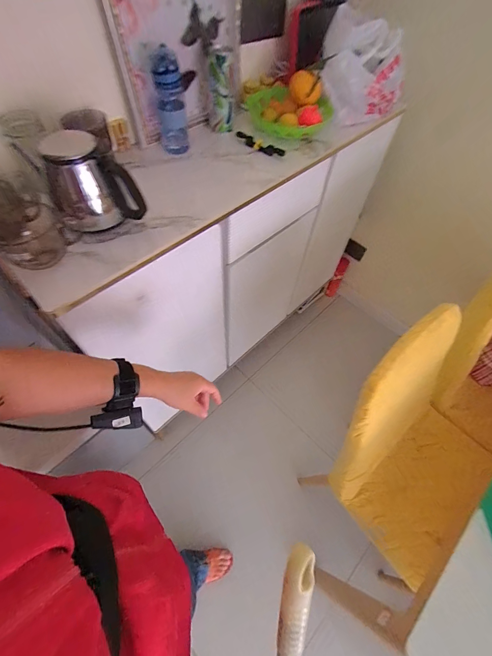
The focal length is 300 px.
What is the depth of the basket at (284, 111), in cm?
80.6
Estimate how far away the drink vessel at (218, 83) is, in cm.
74.3
